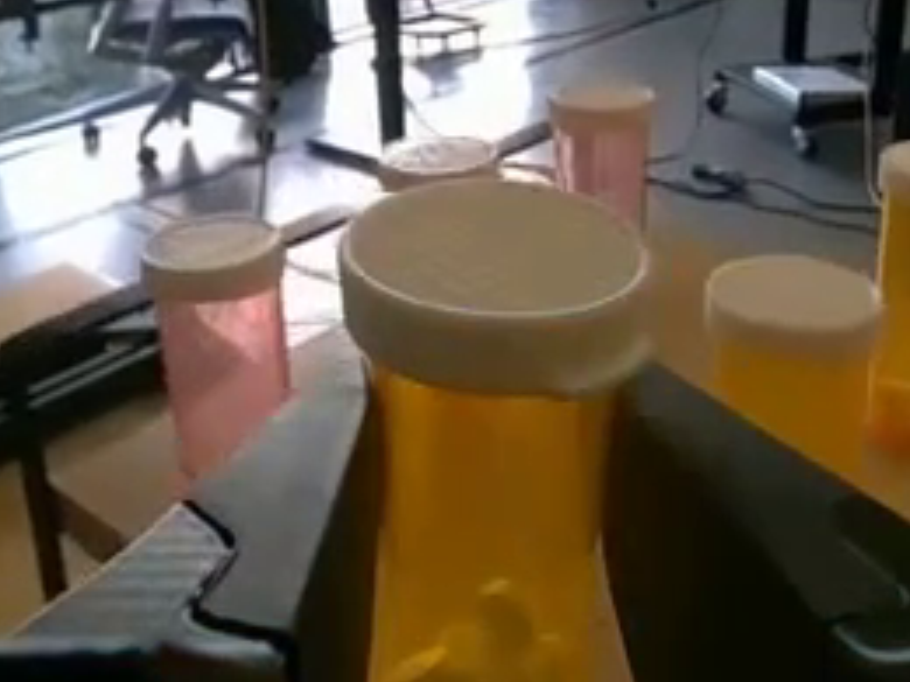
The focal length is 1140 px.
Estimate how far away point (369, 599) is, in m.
0.090
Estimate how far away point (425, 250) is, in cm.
9.4
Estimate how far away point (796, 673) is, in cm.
6.4
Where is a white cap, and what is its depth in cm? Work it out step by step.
Pixel: (491, 264)
Edge pixels: (344, 288), (645, 288)
Apparent size = 645 - 344 = 301 px
Actual size ~ 2.4 cm
Depth = focal length * actual size / apparent size = 1140 * 2.4 / 301 = 9.1 cm
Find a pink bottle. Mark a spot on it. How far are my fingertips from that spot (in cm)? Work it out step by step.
Where the fingertips would meet: at (496, 401), depth ~ 10.9 cm
Pink bottle: at (211, 260), depth ~ 20.3 cm
Forward = object depth - fingertip depth = 20.3 - 10.9 = 9.4 cm
Right of the fingertips ~ -4.2 cm
Down from the fingertips ~ -0.9 cm
Total distance = sqrt(forward**2 + right**2 + down**2) = sqrt(9.4**2 + (-4.2)**2 + (-0.9)**2) = 10.3 cm
